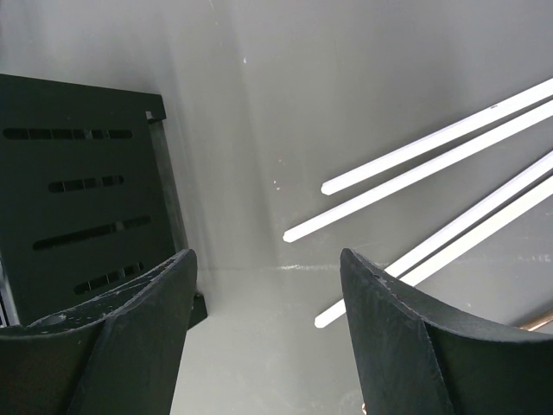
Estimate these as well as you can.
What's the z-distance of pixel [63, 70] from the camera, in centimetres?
32.9 centimetres

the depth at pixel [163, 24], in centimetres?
25.6 centimetres

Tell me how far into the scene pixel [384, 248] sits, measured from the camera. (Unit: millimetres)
202 millimetres

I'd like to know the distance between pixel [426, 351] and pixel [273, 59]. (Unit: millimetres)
197 millimetres

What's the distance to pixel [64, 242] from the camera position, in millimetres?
197 millimetres

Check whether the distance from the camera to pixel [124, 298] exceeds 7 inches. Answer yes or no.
no

